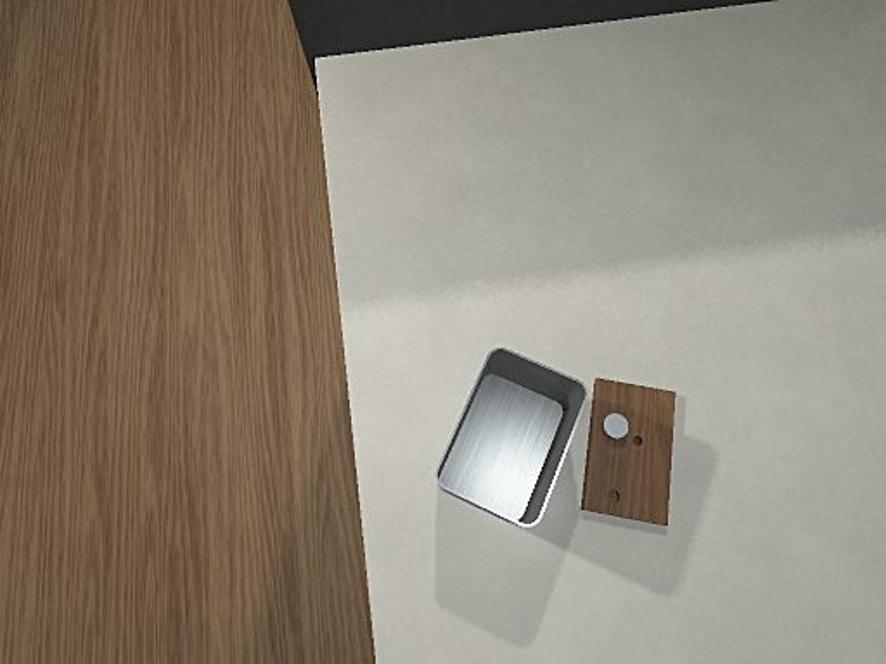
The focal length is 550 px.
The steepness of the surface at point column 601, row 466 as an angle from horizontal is 0°.
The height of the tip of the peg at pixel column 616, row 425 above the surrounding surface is 1 cm.
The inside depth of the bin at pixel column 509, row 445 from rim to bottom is 9 cm.
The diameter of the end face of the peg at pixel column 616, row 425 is 2 cm.
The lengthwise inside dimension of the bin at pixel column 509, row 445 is 12 cm.
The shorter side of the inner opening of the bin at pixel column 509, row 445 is 8 cm.
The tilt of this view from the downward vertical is 18°.
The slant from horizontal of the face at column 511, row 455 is 0°.
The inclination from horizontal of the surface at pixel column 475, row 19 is 90°.
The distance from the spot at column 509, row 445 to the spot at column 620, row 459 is 10 cm.
